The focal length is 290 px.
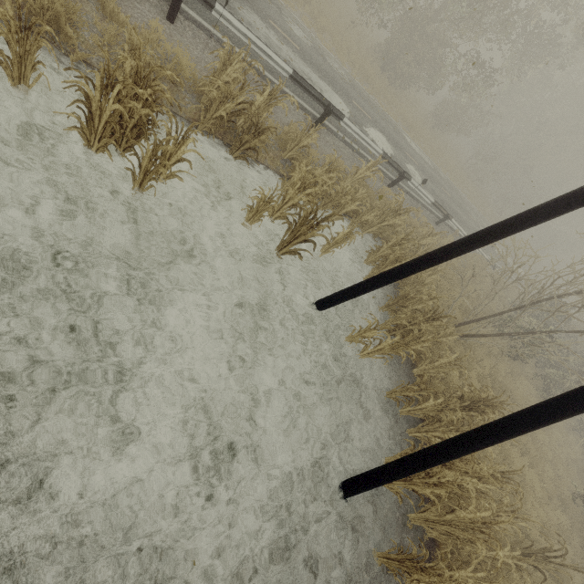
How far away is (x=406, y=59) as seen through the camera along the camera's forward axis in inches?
843

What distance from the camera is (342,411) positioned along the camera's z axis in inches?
252

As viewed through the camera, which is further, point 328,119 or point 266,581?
point 328,119

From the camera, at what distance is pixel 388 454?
675 cm

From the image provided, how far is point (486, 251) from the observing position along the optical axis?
912 inches

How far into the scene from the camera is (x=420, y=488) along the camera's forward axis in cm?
528

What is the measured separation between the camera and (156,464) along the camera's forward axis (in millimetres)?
3879

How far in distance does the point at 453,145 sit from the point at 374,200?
31.9m

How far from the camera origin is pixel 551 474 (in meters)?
12.1

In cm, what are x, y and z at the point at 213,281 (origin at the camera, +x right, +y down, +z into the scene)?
(-152, -20, 562)

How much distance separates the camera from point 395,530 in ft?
19.6

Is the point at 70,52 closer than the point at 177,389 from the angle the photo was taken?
No

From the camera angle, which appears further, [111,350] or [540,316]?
[540,316]

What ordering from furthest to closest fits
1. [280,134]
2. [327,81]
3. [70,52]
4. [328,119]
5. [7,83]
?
[327,81]
[328,119]
[280,134]
[70,52]
[7,83]

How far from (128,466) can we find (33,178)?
14.1 feet

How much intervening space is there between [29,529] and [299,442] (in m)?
3.73

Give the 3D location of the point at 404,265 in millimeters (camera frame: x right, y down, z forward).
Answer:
(2105, -486, 5453)

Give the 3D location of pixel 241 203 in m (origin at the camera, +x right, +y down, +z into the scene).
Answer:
(-1.22, -2.14, 7.04)

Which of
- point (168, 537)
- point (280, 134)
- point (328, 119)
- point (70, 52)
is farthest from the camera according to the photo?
point (328, 119)

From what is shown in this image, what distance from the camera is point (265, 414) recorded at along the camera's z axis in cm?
518
